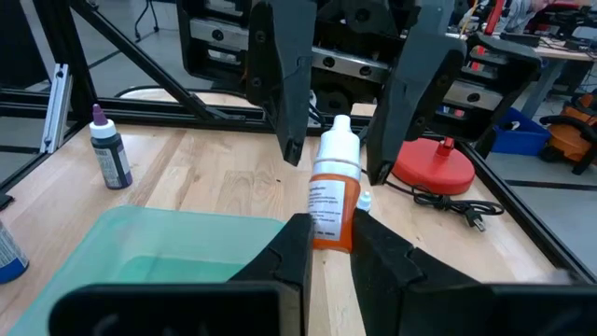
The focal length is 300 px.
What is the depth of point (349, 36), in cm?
15.4
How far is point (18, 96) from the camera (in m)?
0.568
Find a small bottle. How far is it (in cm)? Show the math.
Pixel: (106, 140)
Edges: (94, 105), (122, 187)
Span in the image = √((122 - 94)² + (187 - 105)²) = 87 px
Physical span ≈ 11.5 cm
Distance from the camera = focal length · physical span / span in the image = 300 · 11.5 / 87 = 39.7 cm
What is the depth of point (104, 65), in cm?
282.0
